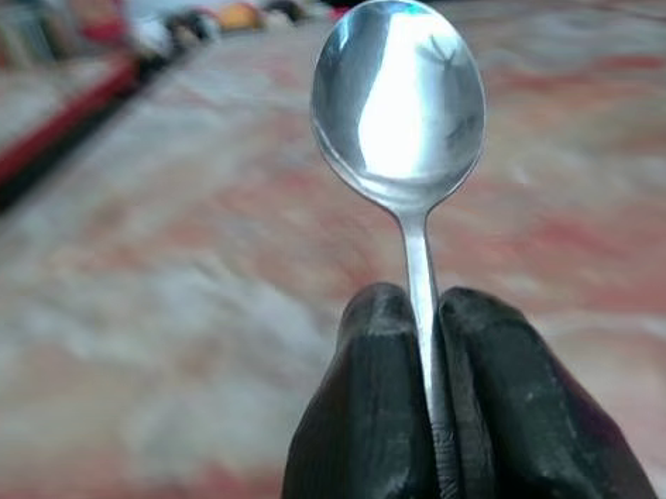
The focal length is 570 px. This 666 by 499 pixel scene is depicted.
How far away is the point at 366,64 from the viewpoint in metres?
0.126

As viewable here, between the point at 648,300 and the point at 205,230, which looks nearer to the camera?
the point at 648,300

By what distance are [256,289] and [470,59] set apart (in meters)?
0.171

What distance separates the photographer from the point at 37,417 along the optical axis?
22.8 cm

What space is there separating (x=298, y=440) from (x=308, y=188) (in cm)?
29.1

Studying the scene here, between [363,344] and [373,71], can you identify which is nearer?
[363,344]

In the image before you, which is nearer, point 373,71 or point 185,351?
point 373,71

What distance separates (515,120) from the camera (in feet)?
1.249

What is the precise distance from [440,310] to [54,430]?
0.625ft

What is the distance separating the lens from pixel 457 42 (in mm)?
128

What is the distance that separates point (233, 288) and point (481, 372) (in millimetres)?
218

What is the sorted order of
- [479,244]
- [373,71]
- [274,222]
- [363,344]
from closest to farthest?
1. [363,344]
2. [373,71]
3. [479,244]
4. [274,222]

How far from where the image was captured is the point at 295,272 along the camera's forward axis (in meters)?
0.276

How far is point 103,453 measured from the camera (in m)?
0.206

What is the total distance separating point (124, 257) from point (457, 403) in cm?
28.6

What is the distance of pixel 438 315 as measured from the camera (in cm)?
9.1

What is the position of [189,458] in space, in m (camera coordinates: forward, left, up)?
(0.196, 0.049, -0.072)

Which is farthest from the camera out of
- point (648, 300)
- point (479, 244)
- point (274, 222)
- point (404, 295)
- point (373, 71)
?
point (274, 222)

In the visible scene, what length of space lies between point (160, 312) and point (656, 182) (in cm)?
25.7

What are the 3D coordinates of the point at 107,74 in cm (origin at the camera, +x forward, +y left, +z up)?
(77.7, 29.9, 23.3)

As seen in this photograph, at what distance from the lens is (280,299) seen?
10.27 inches

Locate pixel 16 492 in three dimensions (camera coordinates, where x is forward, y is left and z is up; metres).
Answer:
(0.199, 0.110, -0.085)

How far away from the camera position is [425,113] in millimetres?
124
